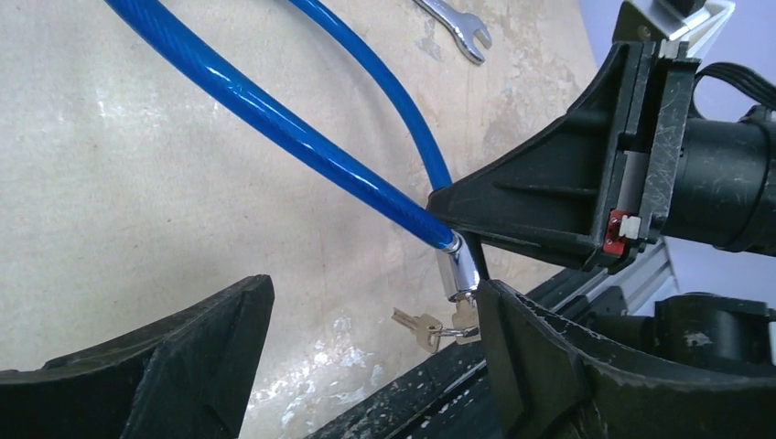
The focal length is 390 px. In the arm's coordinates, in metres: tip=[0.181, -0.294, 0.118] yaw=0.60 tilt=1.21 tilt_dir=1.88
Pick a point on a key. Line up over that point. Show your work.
Key: at (424, 325)
Spot straight below the gripper: (268, 302)
Error right in the image ≈ 0.056 m
Error up in the image ≈ -0.013 m
Image right, in the arm's axes = (cos(yaw), sin(yaw)) = (cos(0.60), sin(0.60)) = (0.825, 0.565)
Image up, in the arm's axes = (-sin(yaw), cos(yaw)) = (-0.565, 0.825)
Move = error right × image right + error up × image up = 0.056 × (0.825, 0.565) + (-0.013) × (-0.565, 0.825) = (0.054, 0.021) m
Goal = tip + move = (0.181, -0.294) + (0.054, 0.021) = (0.235, -0.273) m
Distance to move = √(0.054² + 0.021²) = 0.058 m
Already lined up (within 0.02 m)? 0.058 ≥ 0.02, so no
